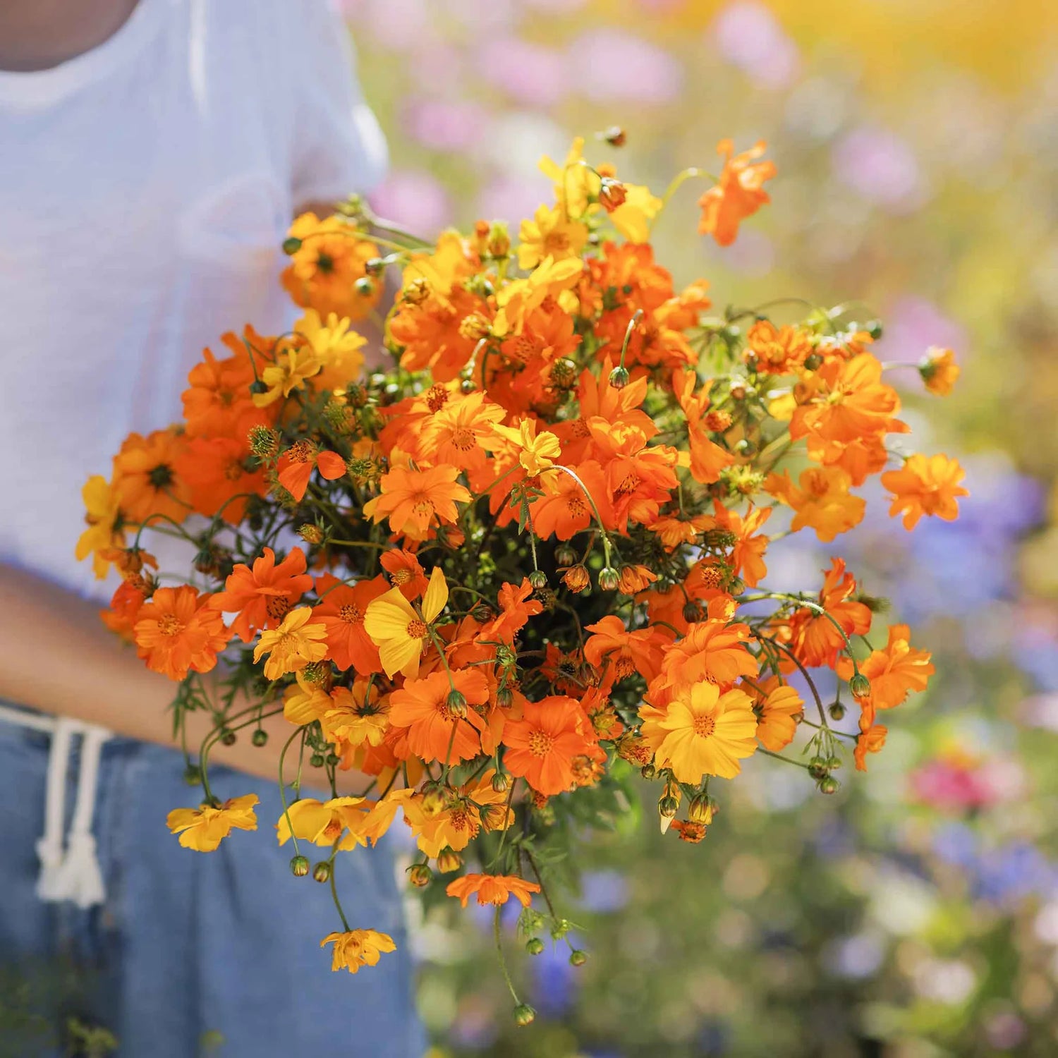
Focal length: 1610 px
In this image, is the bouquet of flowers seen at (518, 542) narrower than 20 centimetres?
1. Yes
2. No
2. No
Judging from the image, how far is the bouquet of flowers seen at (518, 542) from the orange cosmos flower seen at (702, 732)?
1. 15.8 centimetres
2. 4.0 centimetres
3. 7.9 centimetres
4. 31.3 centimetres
1. 15.8 centimetres
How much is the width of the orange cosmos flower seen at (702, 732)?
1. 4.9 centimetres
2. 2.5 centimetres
1. 4.9 centimetres
